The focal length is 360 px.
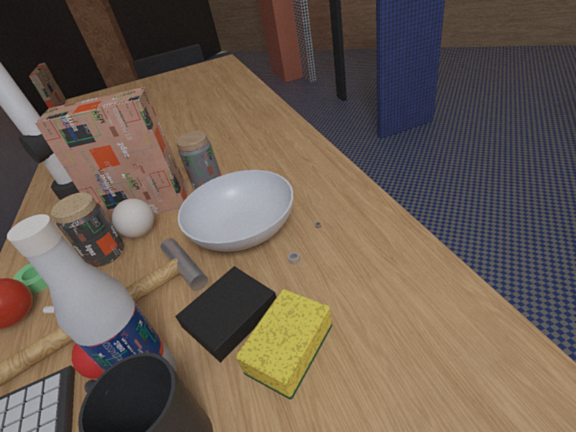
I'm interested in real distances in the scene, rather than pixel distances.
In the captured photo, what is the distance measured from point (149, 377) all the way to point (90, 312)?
8.5 cm

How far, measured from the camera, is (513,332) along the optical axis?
15.06 inches

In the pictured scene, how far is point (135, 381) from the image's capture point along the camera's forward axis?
33.0 cm

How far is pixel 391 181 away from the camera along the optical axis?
6.129 ft

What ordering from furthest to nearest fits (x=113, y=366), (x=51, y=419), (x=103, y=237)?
(x=103, y=237)
(x=51, y=419)
(x=113, y=366)

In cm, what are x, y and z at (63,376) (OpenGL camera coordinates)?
(-26.2, -18.7, -41.6)

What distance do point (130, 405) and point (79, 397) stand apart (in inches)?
4.62

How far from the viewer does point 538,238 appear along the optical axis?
141.4 cm

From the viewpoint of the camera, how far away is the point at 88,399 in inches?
11.47

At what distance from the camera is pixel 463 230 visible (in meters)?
1.517

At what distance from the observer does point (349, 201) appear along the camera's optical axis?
1.976 ft

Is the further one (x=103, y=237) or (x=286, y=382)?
(x=103, y=237)

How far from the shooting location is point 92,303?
0.303 m

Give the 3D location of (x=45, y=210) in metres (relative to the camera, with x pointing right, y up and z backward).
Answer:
(-0.509, 0.011, -0.747)

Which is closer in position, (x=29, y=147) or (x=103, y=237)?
(x=103, y=237)

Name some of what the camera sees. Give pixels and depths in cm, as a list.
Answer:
- ball (132,218): 57.9 cm
- jar (88,229): 53.0 cm
- sponge (285,343): 37.4 cm

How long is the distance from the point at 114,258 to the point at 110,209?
0.113m

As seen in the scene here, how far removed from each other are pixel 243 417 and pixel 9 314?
35.9cm
